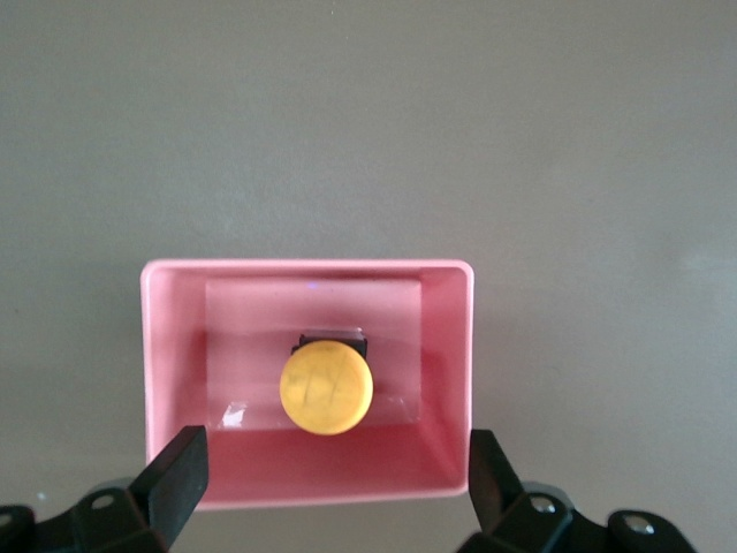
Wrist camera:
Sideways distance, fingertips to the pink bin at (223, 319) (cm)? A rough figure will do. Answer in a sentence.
The sideways correction needed to align the end effector with the pink bin at (223, 319) is 7 centimetres to the left.
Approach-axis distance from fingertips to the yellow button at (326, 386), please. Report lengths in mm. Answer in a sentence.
Along the tool axis, the yellow button at (326, 386) sits beyond the tool tip by 20 millimetres.
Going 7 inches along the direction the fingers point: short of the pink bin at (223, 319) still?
No.
